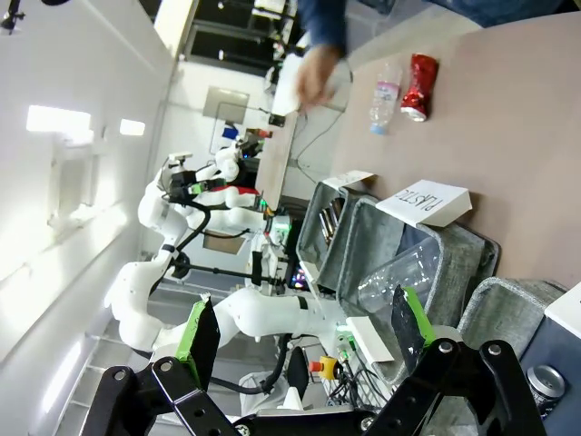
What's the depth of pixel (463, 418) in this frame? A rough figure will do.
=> 11 in.
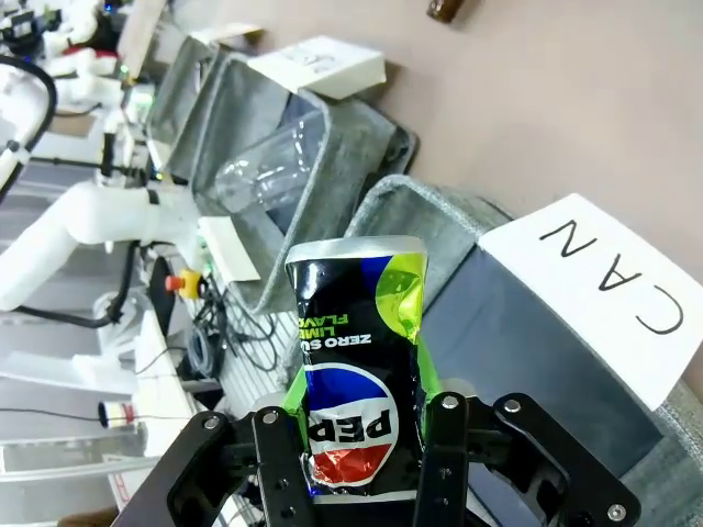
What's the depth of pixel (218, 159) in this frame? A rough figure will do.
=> 21 in.
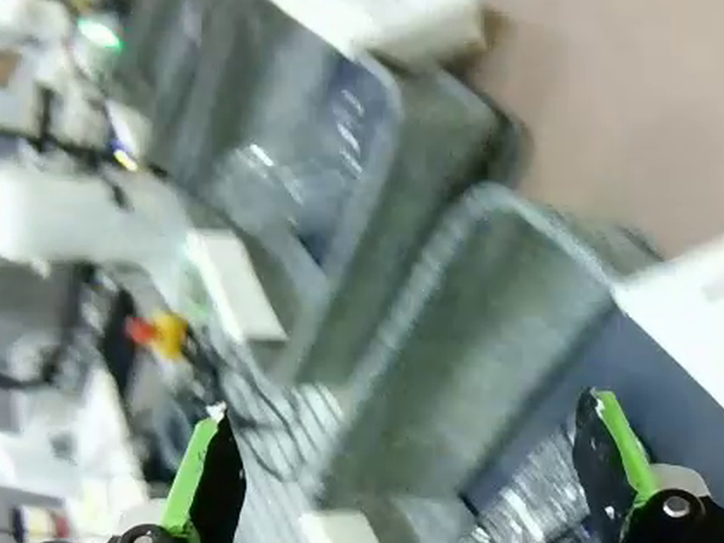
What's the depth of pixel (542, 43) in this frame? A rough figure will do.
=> 13 in.
